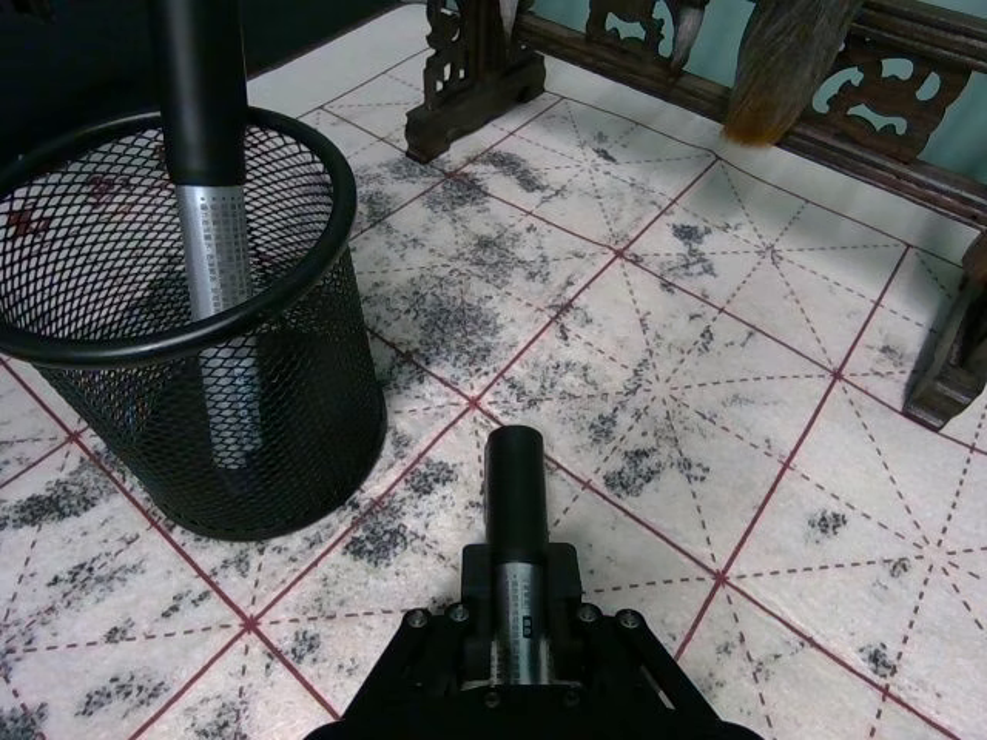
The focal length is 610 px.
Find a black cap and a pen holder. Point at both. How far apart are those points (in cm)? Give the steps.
Black cap: pixel (208, 141), depth ≈ 14.4 cm
Pen holder: pixel (276, 401), depth ≈ 14.8 cm
Gap across the image ≈ 6.4 cm
Depth gap = 14.8 − 14.4 = 0.4 cm
Straight-line distance = √(gap across the image² + depth gap²) = √(6.4² + 0.4²) = 6.4 cm
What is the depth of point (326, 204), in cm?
16.6
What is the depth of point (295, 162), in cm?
16.4
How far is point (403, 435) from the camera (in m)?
0.21
